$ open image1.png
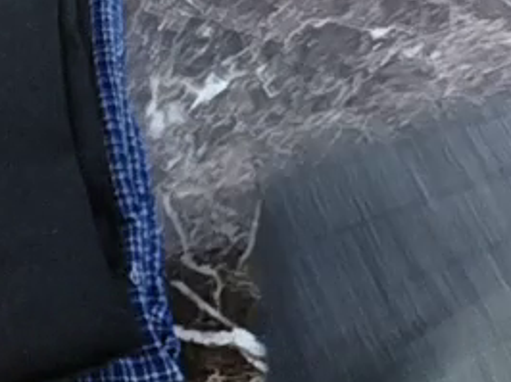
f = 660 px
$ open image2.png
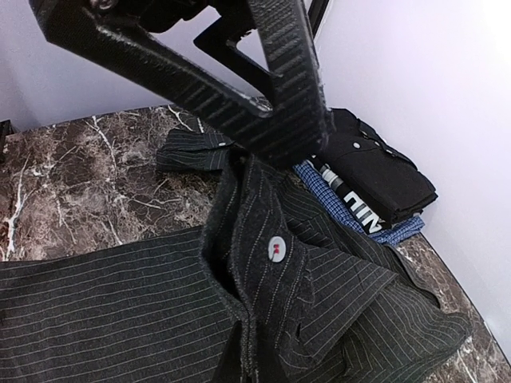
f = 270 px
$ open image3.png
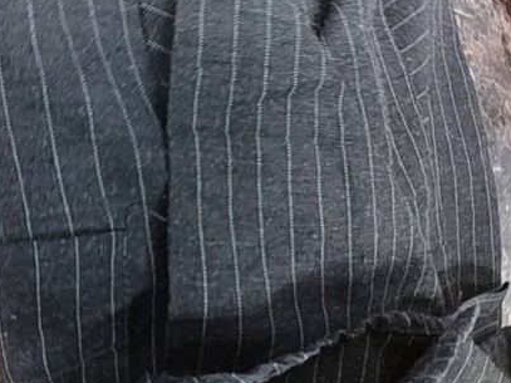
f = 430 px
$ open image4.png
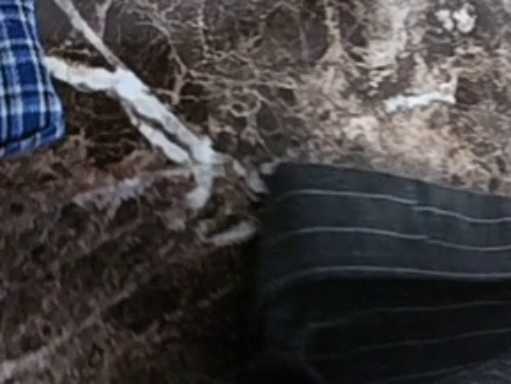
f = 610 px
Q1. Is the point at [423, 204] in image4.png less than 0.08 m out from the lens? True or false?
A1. false

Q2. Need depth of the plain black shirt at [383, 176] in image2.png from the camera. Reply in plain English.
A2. Seen from the camera, the plain black shirt at [383, 176] in image2.png lies at a depth of 0.416 m.

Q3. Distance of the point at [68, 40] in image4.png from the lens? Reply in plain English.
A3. The distance between the lens and the point at [68, 40] in image4.png is 0.135 m.

